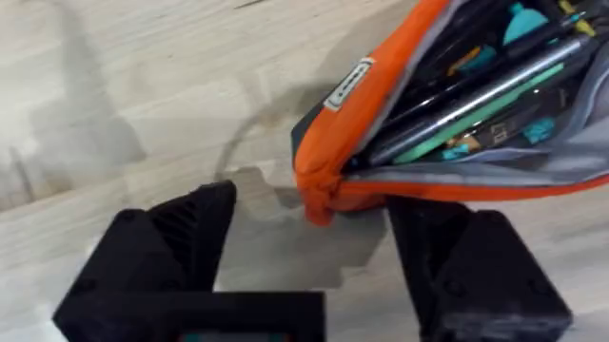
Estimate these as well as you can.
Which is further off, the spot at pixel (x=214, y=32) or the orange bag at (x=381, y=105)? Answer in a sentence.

In terms of distance to the camera, between the spot at pixel (x=214, y=32) and the orange bag at (x=381, y=105) the larger belongs to the spot at pixel (x=214, y=32).

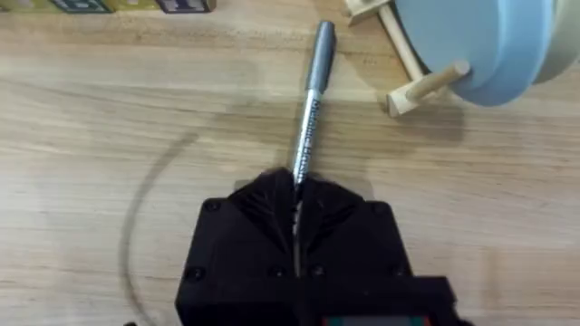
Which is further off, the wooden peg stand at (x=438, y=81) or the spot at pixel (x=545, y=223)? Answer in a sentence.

In terms of distance to the camera, between the wooden peg stand at (x=438, y=81) and the spot at pixel (x=545, y=223) the larger belongs to the spot at pixel (x=545, y=223).

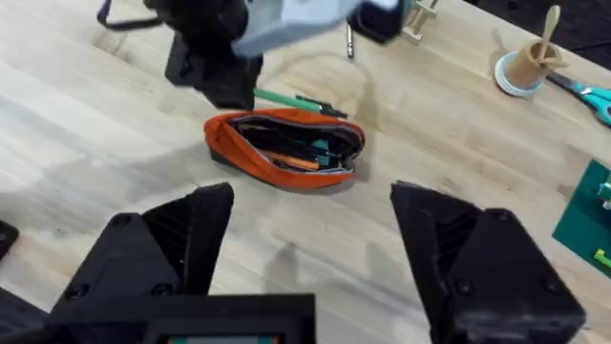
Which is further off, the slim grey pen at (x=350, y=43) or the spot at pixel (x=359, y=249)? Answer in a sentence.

In terms of distance to the camera, between the slim grey pen at (x=350, y=43) and the spot at pixel (x=359, y=249) the larger belongs to the slim grey pen at (x=350, y=43).

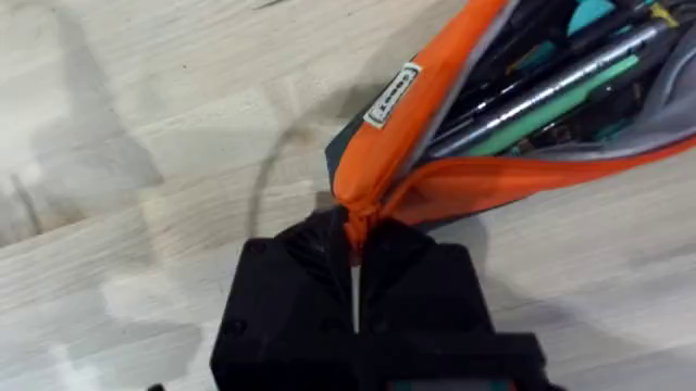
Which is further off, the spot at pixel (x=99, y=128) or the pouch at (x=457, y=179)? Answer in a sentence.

In terms of distance to the camera, between the spot at pixel (x=99, y=128) and the pouch at (x=457, y=179) the larger belongs to the spot at pixel (x=99, y=128).

